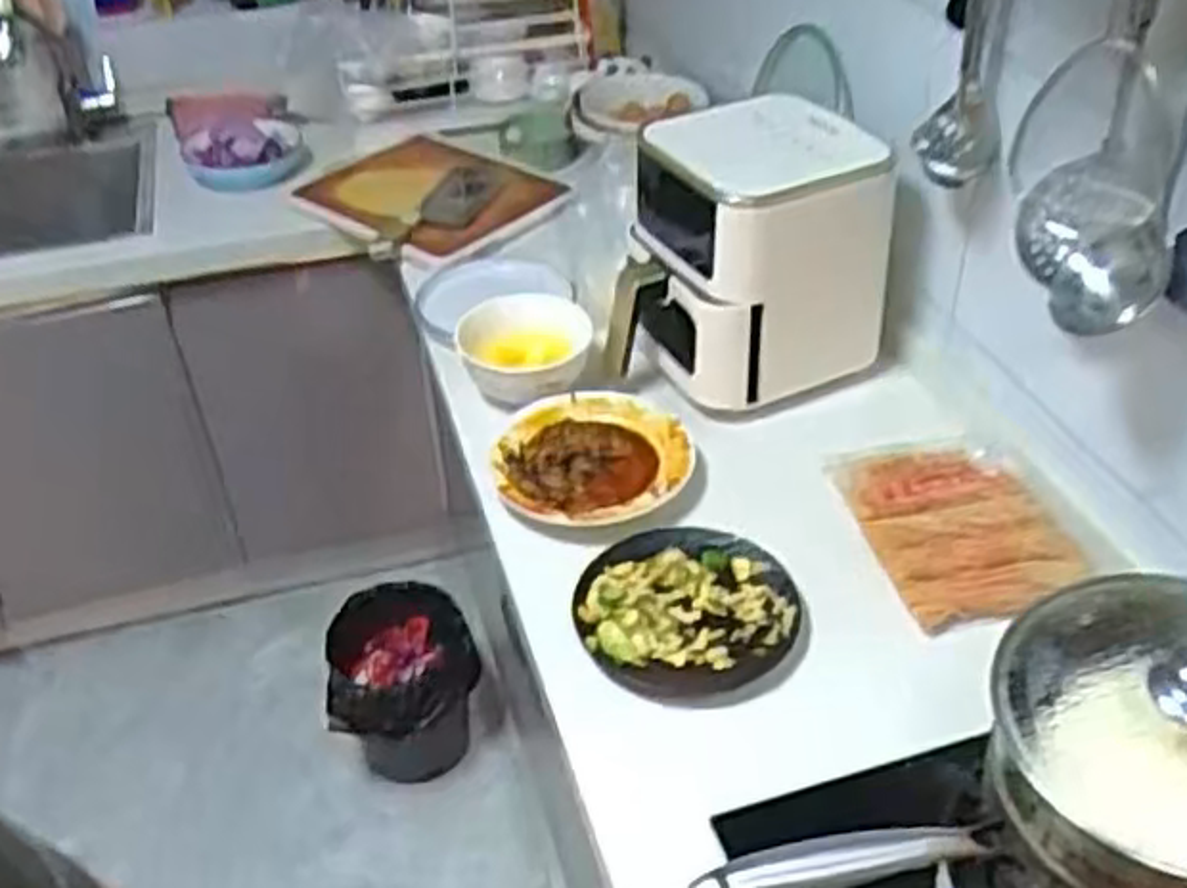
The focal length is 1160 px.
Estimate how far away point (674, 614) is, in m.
1.125
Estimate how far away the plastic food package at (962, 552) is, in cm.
123.1
